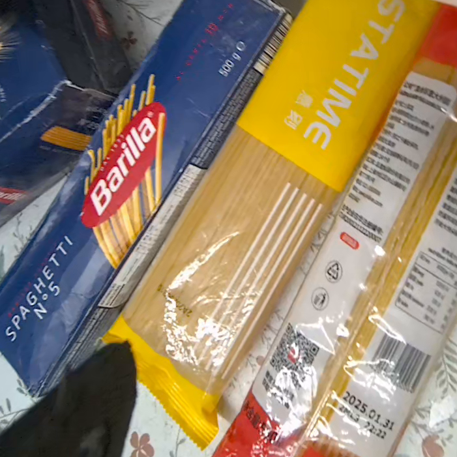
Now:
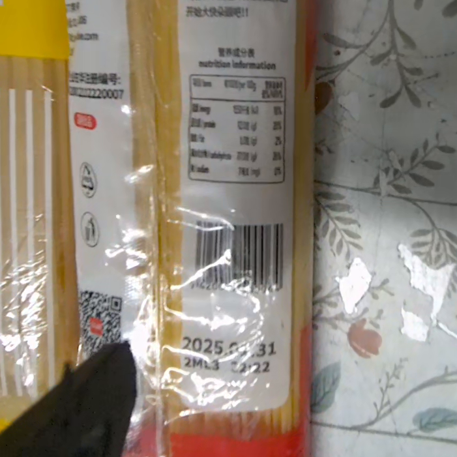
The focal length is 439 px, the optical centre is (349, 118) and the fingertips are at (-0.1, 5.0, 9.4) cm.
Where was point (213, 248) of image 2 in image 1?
[389, 349]
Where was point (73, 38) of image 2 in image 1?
[361, 194]
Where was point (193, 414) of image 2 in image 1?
[322, 441]
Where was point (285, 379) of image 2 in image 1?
[388, 448]
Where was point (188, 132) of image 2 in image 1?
[406, 279]
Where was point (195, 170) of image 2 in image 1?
[400, 302]
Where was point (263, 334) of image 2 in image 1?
[391, 414]
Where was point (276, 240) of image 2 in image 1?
[423, 364]
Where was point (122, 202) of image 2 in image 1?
[349, 295]
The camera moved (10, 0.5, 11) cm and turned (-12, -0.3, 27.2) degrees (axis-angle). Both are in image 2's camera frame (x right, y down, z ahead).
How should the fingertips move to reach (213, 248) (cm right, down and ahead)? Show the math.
Same point in image 1: (389, 349)
Lens distortion: small
Without the rotation = (389, 349) rotated by (12, 0.3, -27.2) degrees = (462, 205)
Parallax in x = 462 - 213 = 249 px
Pixels from centre = 462 - 349 = 113 px
Depth = (focal length * move right - pixels from centre * move ahead) / parallax = (439 * 10 - 113 * 11) / 249 = (4390 - 1243) / 249 = 3147 / 249 = 12.6 cm
Right of the camera ~ -3.9 cm
Down from the camera ~ 3.5 cm
Offset = (right, down, depth) - fingertips = (-3.9, 3.5, 12.6) - (-0.1, 5.0, 9.4) = (-3.8, -1.5, 3.2) cm
Between the fingers? no
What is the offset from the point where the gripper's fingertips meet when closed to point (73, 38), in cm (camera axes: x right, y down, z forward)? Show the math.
Same point in image 1: (361, 194)
Lens distortion: small
Without the rotation = (361, 194) rotated by (12, 0.3, -27.2) degrees = (375, 90)
Parallax in x = 375 - 73 = 302 px
Pixels from centre = 375 - 349 = 26 px
Depth = (focal length * move right - pixels from centre * move ahead) / parallax = (439 * 10 - 26 * 11) / 302 = (4390 - 286) / 302 = 4104 / 302 = 13.6 cm
Right of the camera ~ -8.5 cm
Down from the camera ~ -2.3 cm
Offset = (right, down, depth) - fingertips = (-8.5, -2.3, 13.6) - (-0.1, 5.0, 9.4) = (-8.4, -7.3, 4.2) cm
Between the fingers? no
